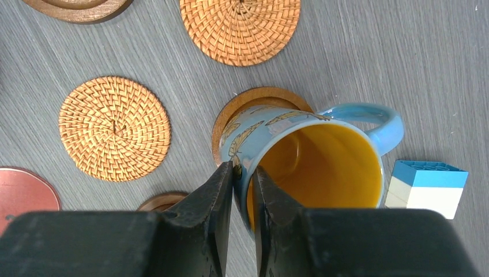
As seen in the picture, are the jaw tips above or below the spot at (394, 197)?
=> Above.
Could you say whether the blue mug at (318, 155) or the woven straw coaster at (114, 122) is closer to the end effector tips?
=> The blue mug.
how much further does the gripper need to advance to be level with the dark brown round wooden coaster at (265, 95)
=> About 10.0 centimetres.
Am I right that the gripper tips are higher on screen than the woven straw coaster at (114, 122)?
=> No.
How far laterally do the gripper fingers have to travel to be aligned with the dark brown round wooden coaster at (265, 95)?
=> Right: 2.1 centimetres.
